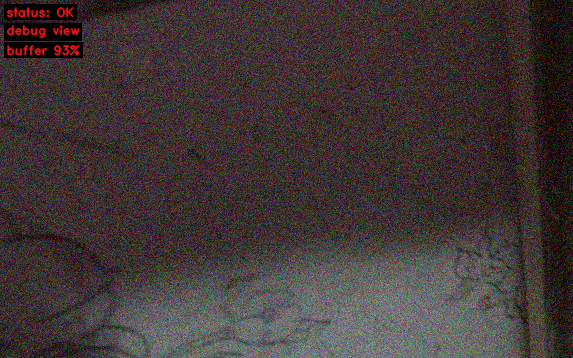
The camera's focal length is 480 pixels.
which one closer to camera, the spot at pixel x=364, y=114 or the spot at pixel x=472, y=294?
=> spot at pixel x=364, y=114
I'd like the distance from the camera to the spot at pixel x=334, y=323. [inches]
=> 4.3
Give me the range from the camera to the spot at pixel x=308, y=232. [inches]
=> 3.9
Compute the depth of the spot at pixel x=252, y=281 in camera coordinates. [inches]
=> 4.0
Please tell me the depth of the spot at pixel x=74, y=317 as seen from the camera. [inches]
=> 3.8
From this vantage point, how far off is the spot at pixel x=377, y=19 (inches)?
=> 3.4
